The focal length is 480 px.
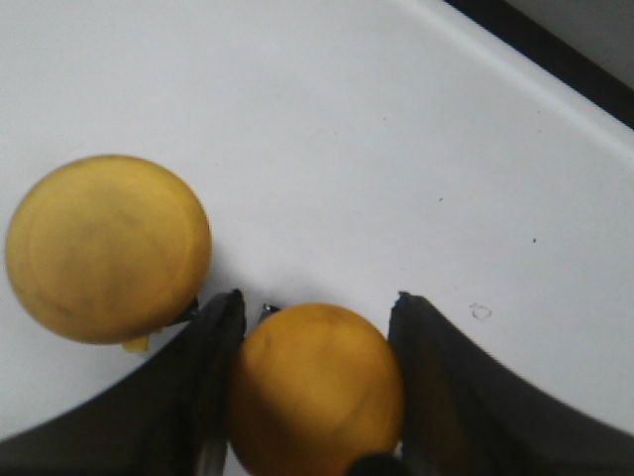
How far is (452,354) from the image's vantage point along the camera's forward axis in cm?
9.1

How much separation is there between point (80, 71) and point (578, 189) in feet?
0.685

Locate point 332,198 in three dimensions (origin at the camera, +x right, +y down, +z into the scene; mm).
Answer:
(6, -7, 189)

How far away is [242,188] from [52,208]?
0.296ft

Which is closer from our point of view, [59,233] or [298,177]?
[59,233]

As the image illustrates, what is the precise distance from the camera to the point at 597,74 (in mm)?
228

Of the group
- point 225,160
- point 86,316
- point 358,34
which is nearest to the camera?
point 86,316

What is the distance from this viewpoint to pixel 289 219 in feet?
0.601

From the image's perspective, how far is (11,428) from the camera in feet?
0.485

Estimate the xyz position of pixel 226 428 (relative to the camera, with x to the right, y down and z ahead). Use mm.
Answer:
(-20, 46, 107)

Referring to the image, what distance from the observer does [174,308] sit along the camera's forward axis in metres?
0.099

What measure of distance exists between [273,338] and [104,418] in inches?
1.73

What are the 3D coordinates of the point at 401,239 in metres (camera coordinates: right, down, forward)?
(0.033, 0.009, 0.192)

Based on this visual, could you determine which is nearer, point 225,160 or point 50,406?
point 50,406

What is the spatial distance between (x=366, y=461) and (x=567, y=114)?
0.211 meters

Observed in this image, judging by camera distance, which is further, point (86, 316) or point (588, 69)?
point (588, 69)

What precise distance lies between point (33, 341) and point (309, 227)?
98mm

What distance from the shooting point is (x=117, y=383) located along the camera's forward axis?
8.0 centimetres

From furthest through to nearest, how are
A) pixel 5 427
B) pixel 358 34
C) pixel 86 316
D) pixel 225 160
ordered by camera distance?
pixel 358 34 > pixel 225 160 > pixel 5 427 > pixel 86 316

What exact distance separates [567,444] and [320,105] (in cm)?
15.6

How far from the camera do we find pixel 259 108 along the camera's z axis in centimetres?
19.0

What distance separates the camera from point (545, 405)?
7.4 centimetres

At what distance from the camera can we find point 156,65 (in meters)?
0.184
